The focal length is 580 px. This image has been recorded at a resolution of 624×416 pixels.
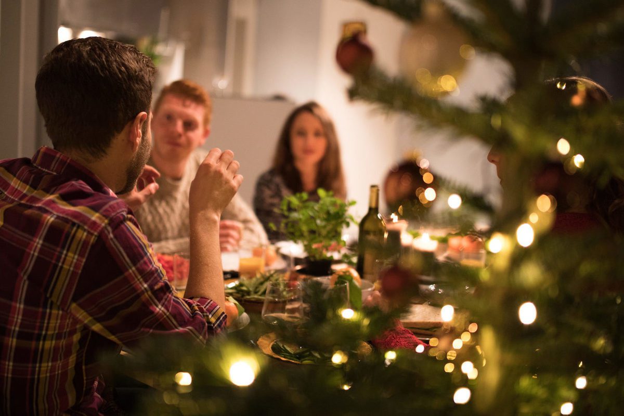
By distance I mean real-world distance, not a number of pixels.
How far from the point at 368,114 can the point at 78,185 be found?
0.63 metres

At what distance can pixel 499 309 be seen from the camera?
458 mm

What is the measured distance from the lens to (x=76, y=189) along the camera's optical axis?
0.88 meters

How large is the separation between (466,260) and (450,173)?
3.66 meters

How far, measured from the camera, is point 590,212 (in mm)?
1263

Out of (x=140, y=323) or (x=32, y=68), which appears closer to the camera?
(x=140, y=323)

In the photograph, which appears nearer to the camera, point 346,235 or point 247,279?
point 247,279

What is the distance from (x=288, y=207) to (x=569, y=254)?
296cm

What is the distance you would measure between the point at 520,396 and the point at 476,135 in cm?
24

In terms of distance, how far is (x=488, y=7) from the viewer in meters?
0.42

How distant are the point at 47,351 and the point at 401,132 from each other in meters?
4.46

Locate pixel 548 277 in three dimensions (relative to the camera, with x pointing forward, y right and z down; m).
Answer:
(0.45, 0.19, 0.06)

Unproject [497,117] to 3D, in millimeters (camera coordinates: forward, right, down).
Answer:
(447, 144, -71)

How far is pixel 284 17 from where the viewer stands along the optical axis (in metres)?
4.75

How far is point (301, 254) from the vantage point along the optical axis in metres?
1.96

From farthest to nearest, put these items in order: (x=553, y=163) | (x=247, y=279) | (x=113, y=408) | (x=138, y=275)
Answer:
(x=247, y=279)
(x=113, y=408)
(x=138, y=275)
(x=553, y=163)

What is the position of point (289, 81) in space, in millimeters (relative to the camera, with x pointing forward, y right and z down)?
(4777, -184, -1047)

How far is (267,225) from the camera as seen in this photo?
304cm

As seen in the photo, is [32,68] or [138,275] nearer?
[138,275]

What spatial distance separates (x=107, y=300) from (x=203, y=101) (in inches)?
67.8

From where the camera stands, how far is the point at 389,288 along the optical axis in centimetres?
51

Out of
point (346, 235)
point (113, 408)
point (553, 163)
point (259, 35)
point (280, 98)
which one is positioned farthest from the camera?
point (259, 35)

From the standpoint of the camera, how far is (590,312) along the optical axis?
58cm
